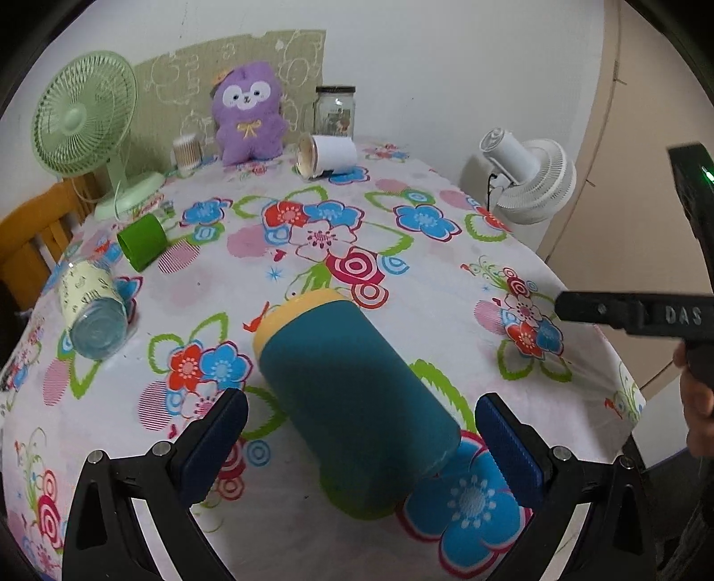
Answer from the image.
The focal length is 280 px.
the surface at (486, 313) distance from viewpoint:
0.218 meters
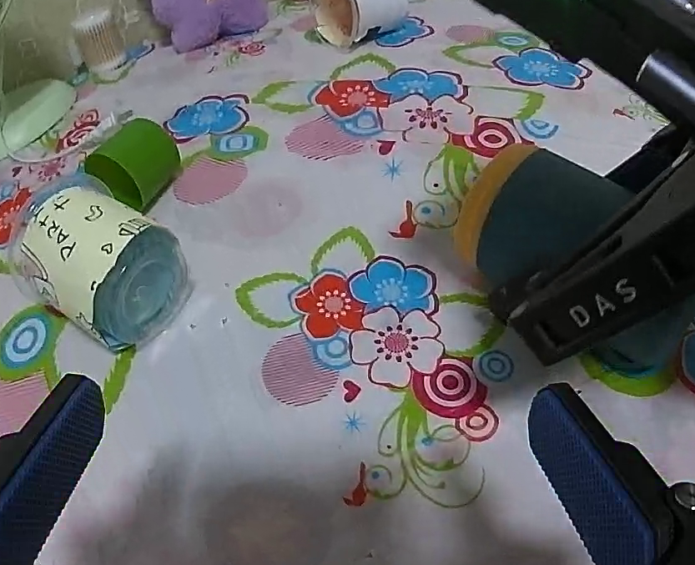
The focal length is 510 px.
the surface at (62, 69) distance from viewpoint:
0.546 meters
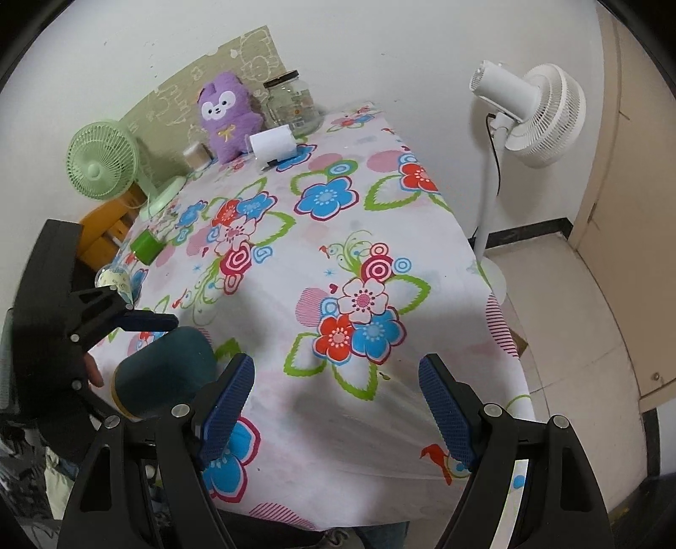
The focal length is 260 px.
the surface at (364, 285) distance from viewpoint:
0.213 meters
